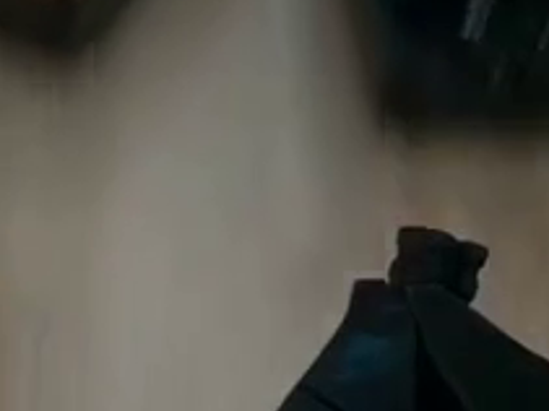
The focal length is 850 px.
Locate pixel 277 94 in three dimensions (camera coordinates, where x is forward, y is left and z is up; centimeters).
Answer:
(29.1, -0.2, 3.8)

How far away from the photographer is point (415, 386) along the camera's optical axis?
7.8 centimetres

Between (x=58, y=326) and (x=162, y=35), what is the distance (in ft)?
0.378

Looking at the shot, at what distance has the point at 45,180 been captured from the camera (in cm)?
26.1

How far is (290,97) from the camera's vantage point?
11.44 inches

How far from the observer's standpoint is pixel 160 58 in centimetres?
29.4

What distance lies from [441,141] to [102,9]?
121 mm

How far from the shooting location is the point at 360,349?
0.084 meters

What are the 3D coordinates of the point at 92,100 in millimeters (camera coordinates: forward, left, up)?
(281, 58, 35)

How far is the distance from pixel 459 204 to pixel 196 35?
0.111m

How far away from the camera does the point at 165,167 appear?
10.56 inches

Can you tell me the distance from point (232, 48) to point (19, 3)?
75 millimetres

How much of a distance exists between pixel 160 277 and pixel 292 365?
1.81 inches

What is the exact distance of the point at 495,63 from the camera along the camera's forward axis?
251mm

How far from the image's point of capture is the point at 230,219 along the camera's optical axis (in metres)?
0.260

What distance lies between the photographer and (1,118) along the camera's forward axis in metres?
0.272

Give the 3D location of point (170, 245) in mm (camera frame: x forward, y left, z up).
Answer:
(253, 30, -12)
